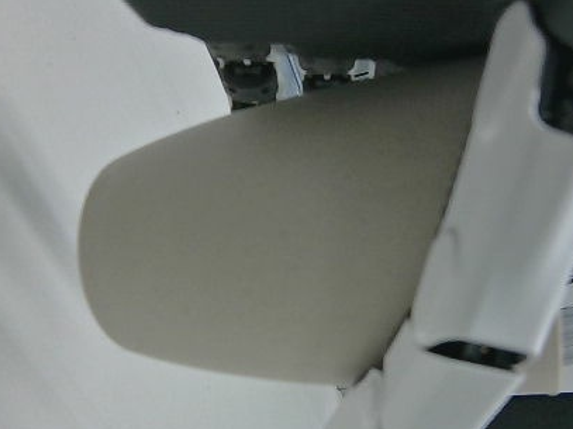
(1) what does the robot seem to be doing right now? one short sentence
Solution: It seems to be holding or reaching for a smooth grey-beige object over a white surface.
(2) Depth ordering question: point (258, 398) in front of point (362, 286) relative to the camera? (yes/no)
Solution: no
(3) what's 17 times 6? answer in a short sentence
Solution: 17 times 6 is 102.
(4) How far off is the spot at (283, 251) from point (276, 214)? Reply in plain English.
Solution: The direct distance between point (276, 214) and the spot at (283, 251) works out to 0.7 cm.
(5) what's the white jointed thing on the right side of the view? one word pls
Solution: Gripper
(6) Quick check: how far is point (211, 214) from point (456, 400)? Reply in plain English.
Solution: The 3D distance between point (211, 214) and point (456, 400) comes to 5.6 cm.
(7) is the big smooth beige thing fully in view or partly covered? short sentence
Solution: It's partly covered by the white part on the right.
